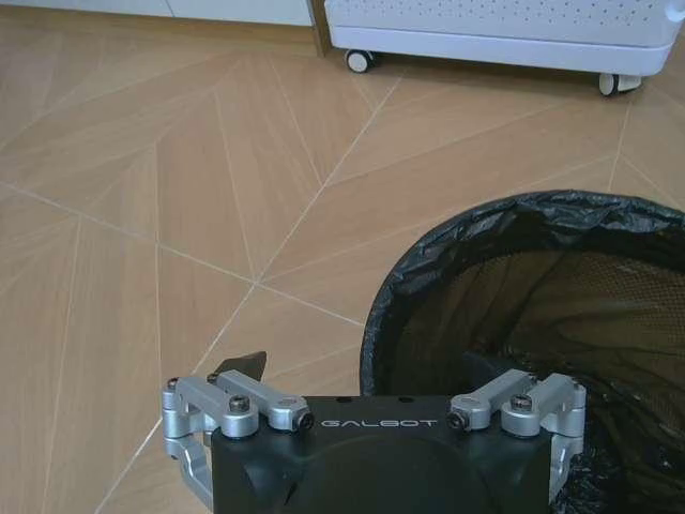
Need the closer of pixel x=134, y=207 and pixel x=164, y=291 to the camera.
pixel x=164, y=291
Need the closer of pixel x=553, y=110 and pixel x=650, y=56 to the camera.
pixel x=650, y=56
Need the closer of pixel x=642, y=492 and pixel x=4, y=330 to the camera.
pixel x=642, y=492
